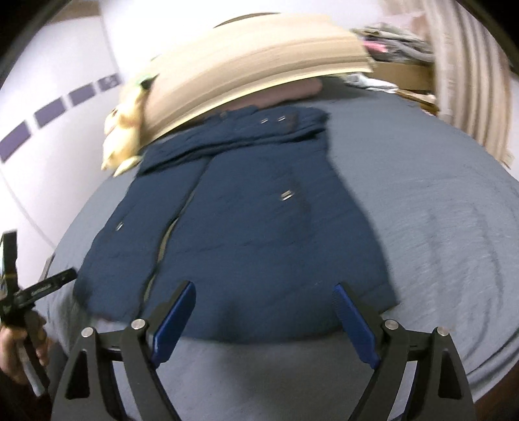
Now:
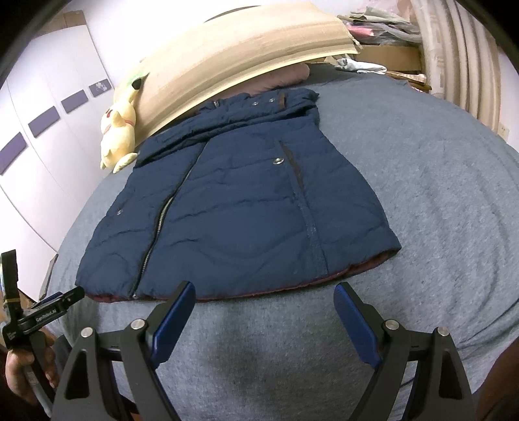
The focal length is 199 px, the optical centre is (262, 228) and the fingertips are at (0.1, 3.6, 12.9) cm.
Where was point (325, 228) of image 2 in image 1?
[328, 283]
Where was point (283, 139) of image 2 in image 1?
[290, 167]
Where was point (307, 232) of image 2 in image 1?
[310, 287]
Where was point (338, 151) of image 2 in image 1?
[345, 188]
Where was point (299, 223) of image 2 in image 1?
[302, 275]
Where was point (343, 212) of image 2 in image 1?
[347, 266]
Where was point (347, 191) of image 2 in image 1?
[352, 236]
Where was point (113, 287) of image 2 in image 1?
[114, 312]
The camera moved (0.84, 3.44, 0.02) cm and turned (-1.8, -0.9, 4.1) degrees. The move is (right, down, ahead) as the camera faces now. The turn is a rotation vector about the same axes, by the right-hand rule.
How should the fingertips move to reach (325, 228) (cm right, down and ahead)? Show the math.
Same point in image 1: (328, 283)
Lens distortion: small
With the camera's turn undone = (328, 283) rotated by (1.8, 0.9, -4.1) degrees = (334, 272)
Parallax in y = 272 − 228 = 44 px
Pixels from centre = 272 − 228 = 44 px
Depth = (focal length × move down − pixels from centre × move ahead) / parallax = (199 × 3.44 − 44 × 0.02) / 44 = (684.56 − 0.88) / 44 = 683.68 / 44 = 15.5 cm
Right of the camera ≈ 5.1 cm
Down from the camera ≈ 0.0 cm
Offset = (right, down, depth) − fingertips = (5.1, 0.0, 15.5) − (0.1, 3.6, 12.9) = (5.0, -3.6, 2.6) cm
Would the fingertips close on that exact spot? no
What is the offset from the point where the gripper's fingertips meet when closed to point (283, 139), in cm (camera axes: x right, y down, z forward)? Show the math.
Same point in image 1: (290, 167)
Lens distortion: too large to triangulate
Estimated depth ≈ 28.0 cm
Right of the camera ≈ 3.2 cm
Down from the camera ≈ -13.5 cm
Offset = (right, down, depth) − fingertips = (3.2, -13.5, 28.0) − (0.1, 3.6, 12.9) = (3.1, -17.1, 15.1) cm
Would the fingertips close on that exact spot? no
